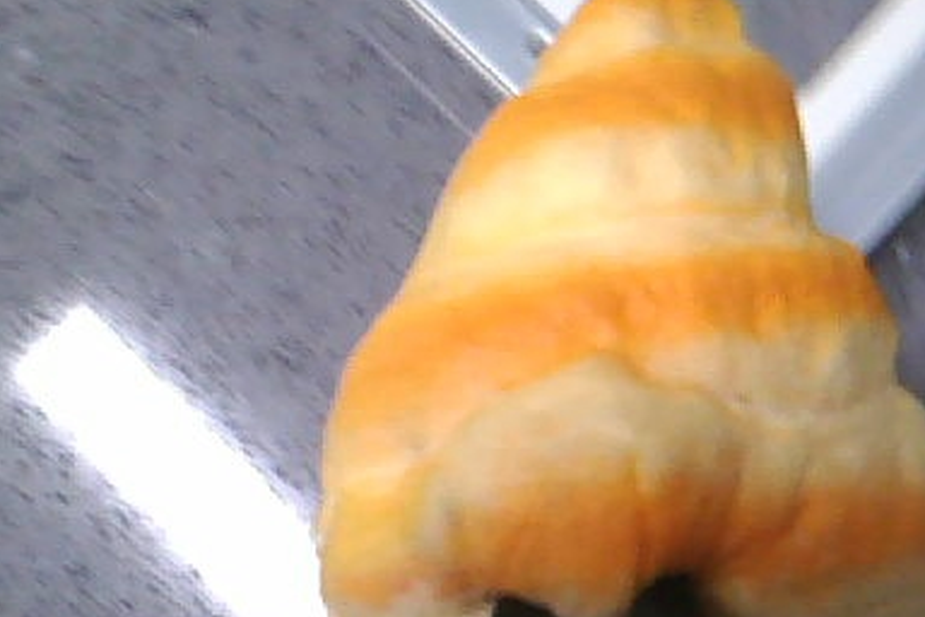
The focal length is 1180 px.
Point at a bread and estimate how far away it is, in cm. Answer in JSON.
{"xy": [622, 382], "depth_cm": 10.6}
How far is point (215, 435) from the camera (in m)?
0.295
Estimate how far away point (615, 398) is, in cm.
10.5
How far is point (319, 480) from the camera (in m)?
0.295
